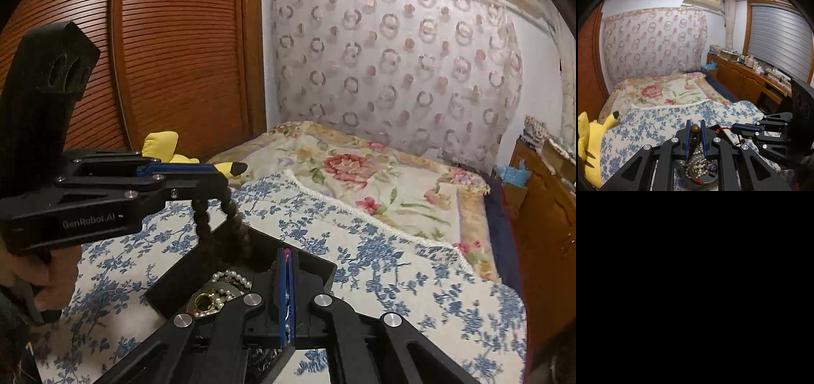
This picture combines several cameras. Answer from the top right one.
- the spot at (716, 113) camera distance (m): 0.34
- lens-to-spot at (647, 41) distance (m): 1.30
- the pearls at (700, 168) z-depth (m): 0.16
- measured distance the spot at (716, 113) to the pearls at (700, 168) (m): 0.22
- depth diff the spot at (708, 40) - the spot at (725, 152) (m): 1.77
- nearer the camera, the spot at (680, 103) or the spot at (735, 75): spot at (680, 103)
- lens-to-spot at (633, 137) distance (m): 0.21
